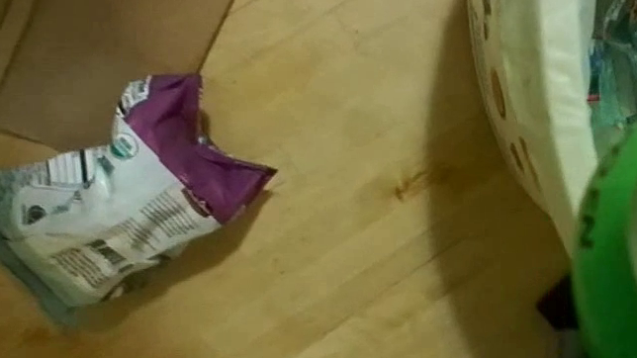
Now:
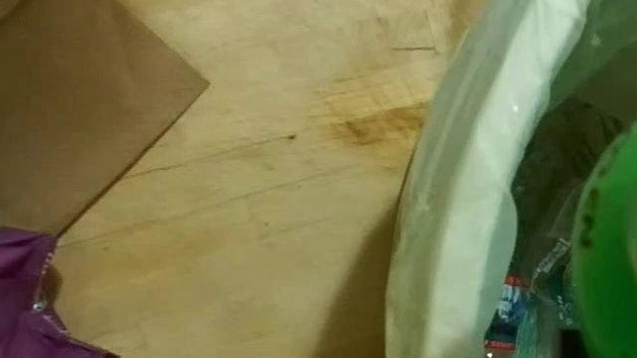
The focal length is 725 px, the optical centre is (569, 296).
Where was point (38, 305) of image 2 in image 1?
[201, 138]
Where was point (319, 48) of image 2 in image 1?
out of view
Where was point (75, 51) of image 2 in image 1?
out of view
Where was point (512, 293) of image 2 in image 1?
[587, 46]
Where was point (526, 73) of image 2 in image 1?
out of view
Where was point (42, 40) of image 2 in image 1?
out of view
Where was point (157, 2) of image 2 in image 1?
out of view
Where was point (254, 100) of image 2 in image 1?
out of view
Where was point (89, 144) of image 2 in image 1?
out of view
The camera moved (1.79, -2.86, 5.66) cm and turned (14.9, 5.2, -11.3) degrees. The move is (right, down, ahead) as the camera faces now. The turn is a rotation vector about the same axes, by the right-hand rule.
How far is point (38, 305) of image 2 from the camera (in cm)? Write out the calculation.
Same point in image 1: (201, 138)
Lens distortion: small
With the camera's turn undone = (201, 138) rotated by (-14.9, -5.2, 11.3) degrees = (150, 249)
Parallax in x = 150 − 38 = 112 px
Pixels from centre = 150 − 569 = -419 px
Depth = (focal length × move right − pixels from centre × move ahead) ÷ parallax = (725 × 1.79 − (-419) × 5.66) ÷ 112 = (1297.75 − (-2371.54)) ÷ 112 = 3669.29 ÷ 112 = 32.8 cm
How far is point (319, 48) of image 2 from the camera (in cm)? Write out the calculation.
Same point in image 1: out of view, so can't triangulate
Depth ≈ 37.2 cm
